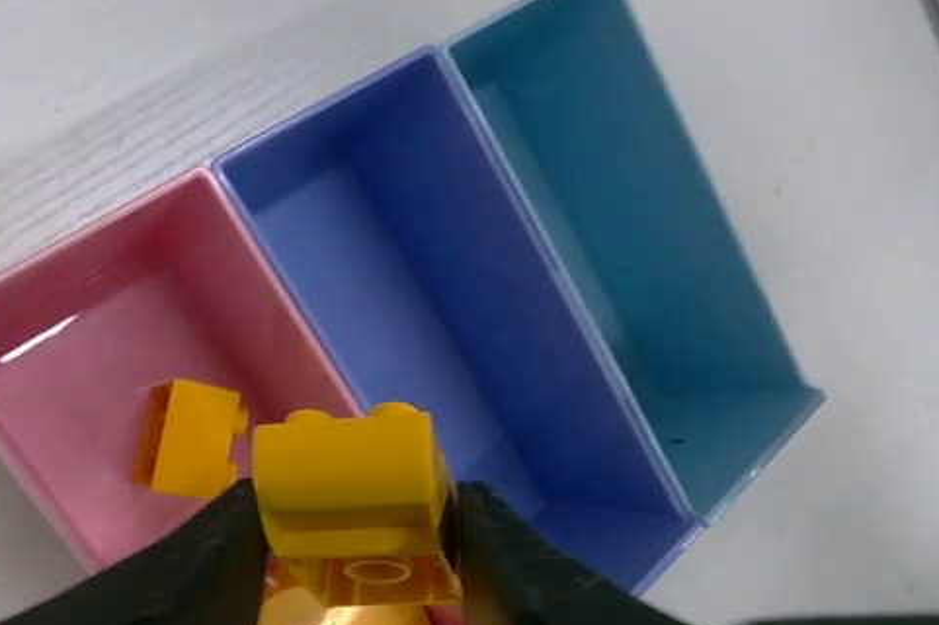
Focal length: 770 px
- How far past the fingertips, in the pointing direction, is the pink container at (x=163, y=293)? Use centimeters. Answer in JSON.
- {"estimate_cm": 9.7}
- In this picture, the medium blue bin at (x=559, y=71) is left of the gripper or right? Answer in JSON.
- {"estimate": "right"}
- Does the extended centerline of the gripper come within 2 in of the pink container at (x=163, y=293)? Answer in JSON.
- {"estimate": false}
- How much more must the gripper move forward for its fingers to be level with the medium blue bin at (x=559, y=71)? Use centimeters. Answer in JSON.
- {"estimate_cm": 18.0}
